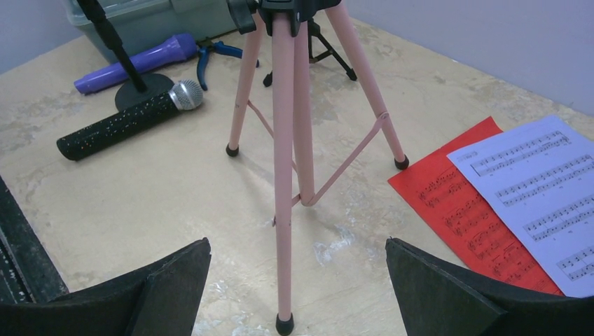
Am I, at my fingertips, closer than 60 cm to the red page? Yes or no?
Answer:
yes
